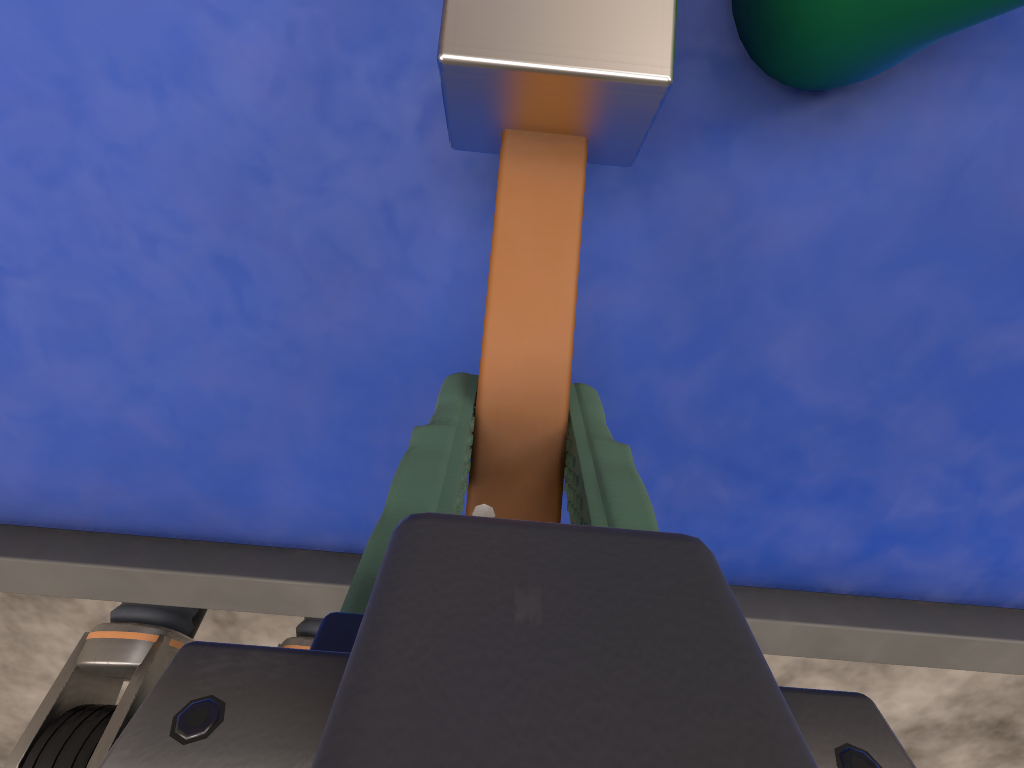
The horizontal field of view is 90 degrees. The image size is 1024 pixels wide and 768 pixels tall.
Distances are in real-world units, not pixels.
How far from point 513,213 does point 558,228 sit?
14 millimetres

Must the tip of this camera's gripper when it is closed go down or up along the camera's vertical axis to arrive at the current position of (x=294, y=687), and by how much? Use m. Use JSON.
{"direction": "down", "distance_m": 0.027}

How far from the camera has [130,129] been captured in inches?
9.56

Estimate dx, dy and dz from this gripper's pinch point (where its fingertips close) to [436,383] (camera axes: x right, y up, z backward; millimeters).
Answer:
(-46, 6, -123)

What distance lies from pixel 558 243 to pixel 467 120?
0.147 ft

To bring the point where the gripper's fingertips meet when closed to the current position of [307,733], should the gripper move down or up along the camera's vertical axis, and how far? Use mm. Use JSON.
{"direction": "down", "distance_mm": 29}

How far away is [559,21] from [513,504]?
0.124m

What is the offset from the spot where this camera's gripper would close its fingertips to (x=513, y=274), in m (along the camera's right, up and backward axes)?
(-0.002, 0.037, 0.023)

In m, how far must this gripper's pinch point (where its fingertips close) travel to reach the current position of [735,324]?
0.163

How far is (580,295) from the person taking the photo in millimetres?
270

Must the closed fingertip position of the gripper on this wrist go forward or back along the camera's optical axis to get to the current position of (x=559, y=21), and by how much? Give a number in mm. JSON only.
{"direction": "back", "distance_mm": 41}

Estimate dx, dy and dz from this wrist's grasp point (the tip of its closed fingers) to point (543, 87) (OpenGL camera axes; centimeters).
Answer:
(0.6, 8.3, 3.6)

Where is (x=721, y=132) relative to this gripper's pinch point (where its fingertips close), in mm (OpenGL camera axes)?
(96, 123, -70)

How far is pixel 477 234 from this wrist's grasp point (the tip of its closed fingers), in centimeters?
12.3

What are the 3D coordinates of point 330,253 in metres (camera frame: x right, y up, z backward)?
(-0.094, 0.068, -0.264)

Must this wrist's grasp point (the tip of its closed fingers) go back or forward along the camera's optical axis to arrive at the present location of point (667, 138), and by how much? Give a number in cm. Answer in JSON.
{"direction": "forward", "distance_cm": 7.1}

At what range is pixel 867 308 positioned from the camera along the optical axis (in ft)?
0.886

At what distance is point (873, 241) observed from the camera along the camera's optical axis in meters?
0.256

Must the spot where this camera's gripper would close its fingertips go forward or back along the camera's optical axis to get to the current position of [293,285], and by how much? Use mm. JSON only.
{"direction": "forward", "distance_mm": 102}

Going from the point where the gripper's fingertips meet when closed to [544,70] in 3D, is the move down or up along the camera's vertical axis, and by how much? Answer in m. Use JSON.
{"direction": "up", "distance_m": 0.084}
